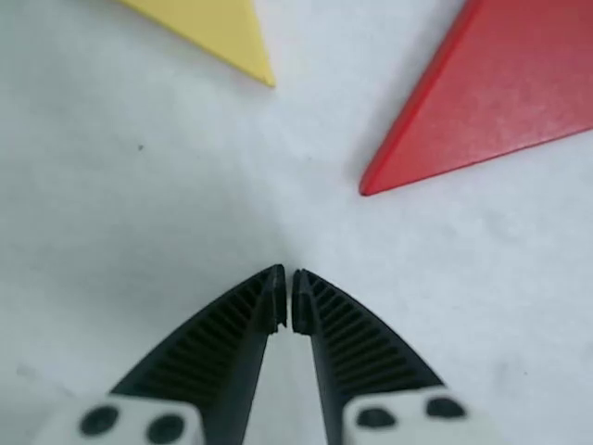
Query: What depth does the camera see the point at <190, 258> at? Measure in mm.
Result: about 120 millimeters
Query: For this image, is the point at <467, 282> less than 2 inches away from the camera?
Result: no
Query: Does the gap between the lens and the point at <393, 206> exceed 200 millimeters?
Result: no
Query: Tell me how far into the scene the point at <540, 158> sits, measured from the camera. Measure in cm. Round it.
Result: about 11 centimeters
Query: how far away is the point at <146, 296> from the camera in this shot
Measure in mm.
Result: about 124 millimeters
